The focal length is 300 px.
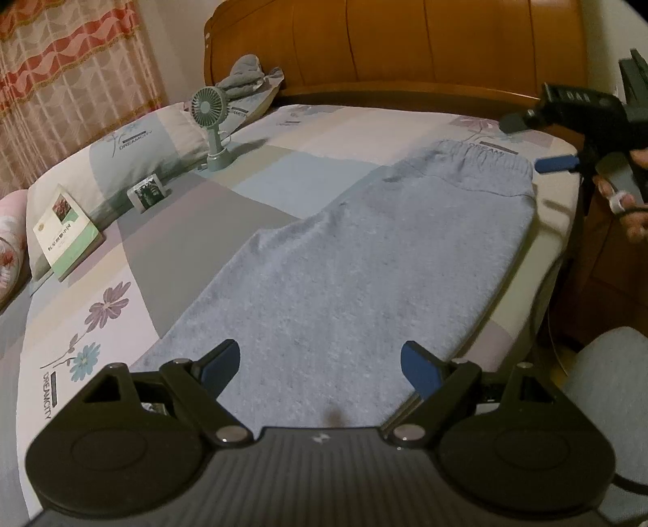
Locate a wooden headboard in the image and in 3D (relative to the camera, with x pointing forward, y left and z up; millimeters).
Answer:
(405, 45), at (575, -213, 572)

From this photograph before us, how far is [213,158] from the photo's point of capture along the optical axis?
2.186ft

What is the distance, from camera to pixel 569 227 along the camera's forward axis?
0.910 feet

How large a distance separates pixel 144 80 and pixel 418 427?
267.7cm

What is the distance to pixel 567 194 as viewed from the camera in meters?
0.311

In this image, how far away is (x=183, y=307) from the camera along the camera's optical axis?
349mm

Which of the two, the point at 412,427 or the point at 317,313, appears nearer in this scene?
the point at 412,427

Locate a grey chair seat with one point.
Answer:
(608, 373)

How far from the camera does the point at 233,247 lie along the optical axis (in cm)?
41.2

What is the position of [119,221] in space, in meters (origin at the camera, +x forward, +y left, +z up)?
(0.659, 0.531, 0.135)

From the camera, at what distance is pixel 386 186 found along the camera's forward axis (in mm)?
388

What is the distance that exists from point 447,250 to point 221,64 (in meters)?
1.569

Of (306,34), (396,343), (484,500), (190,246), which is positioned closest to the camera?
(484,500)

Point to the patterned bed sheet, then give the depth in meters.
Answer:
(324,134), 0.660 meters

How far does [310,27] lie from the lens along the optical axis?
741mm

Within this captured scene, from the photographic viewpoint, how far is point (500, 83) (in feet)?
1.519

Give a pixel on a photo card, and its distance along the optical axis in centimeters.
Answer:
[148,195], 62.1 centimeters

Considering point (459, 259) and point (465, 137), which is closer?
point (459, 259)

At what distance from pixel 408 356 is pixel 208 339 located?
226 millimetres

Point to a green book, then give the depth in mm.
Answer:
(67,235), 569 mm

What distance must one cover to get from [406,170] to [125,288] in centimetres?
47.4

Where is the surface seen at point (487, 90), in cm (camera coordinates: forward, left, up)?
(48.8, -36.1, 39.5)

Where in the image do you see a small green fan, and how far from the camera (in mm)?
[213, 122], 622 mm
